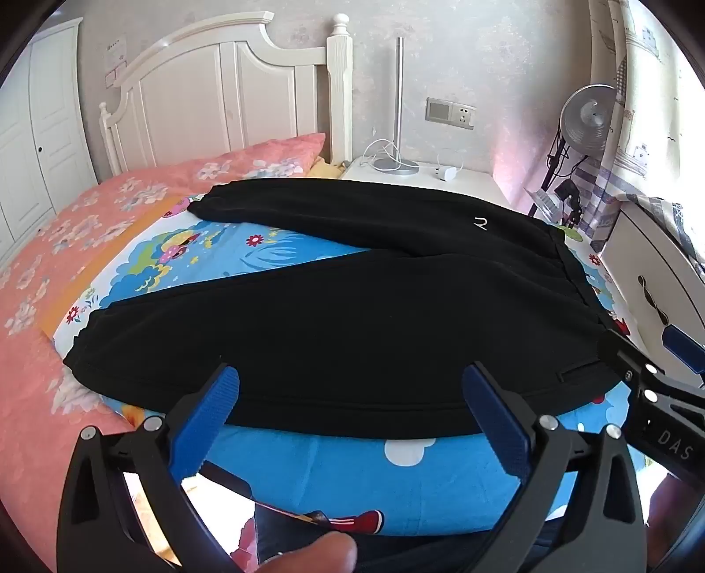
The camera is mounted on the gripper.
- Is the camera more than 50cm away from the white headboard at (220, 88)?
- Yes
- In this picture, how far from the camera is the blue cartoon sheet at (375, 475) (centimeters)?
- 19.6cm
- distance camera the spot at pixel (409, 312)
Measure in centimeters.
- 31.7cm
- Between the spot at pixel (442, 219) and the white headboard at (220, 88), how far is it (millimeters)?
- 1031mm
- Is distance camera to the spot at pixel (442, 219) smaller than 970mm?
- Yes
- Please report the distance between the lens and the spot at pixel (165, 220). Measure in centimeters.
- 56.6cm
